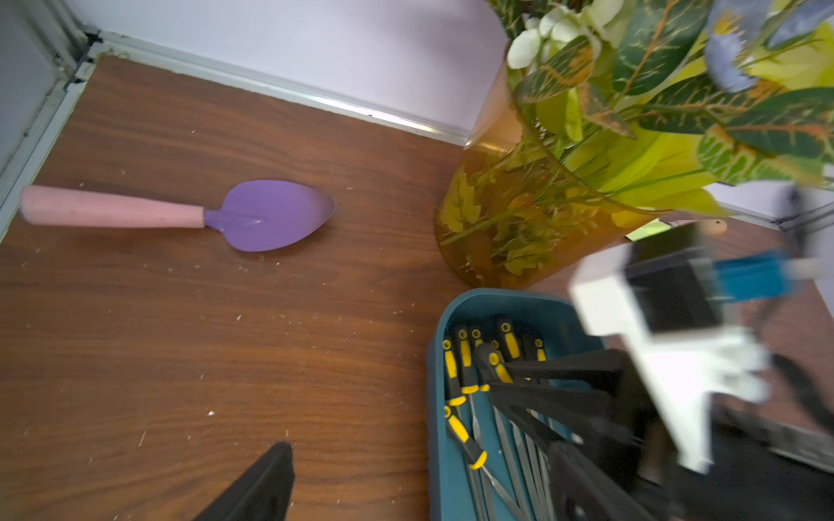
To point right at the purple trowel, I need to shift 14.4 cm to the left and 1.5 cm up.
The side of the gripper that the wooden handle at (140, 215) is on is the left.
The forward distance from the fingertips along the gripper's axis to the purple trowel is 22.2 cm.
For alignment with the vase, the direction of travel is right.
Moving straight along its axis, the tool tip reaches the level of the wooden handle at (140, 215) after 17.5 cm.
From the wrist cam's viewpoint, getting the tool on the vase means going up.
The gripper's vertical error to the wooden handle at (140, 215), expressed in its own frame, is 2.5 cm up.
